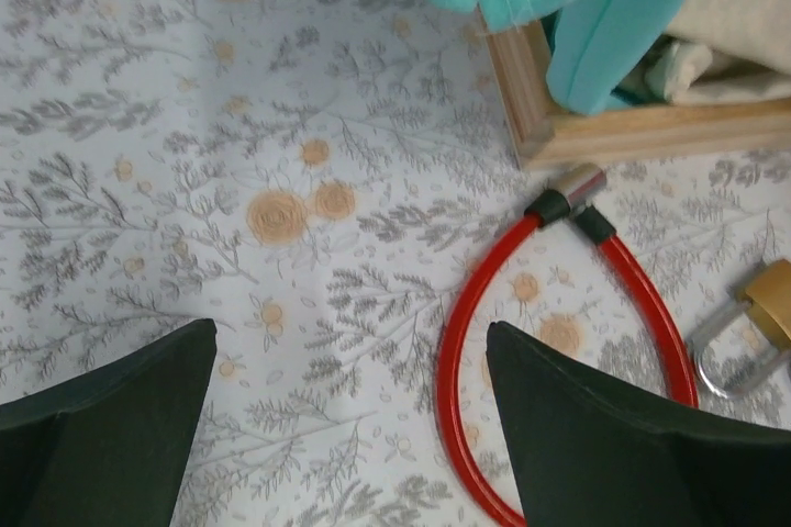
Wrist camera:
On the horizontal axis of the image, the gripper is positioned relative to the brass padlock near (778, 299) on the left.
Moving the brass padlock near (778, 299) over to the floral cloth near (179, 159) requires a horizontal shift in the frame to the left.
The brass padlock near (778, 299) is the target; the vertical direction the floral cloth near (179, 159) needs to travel in the image is down.
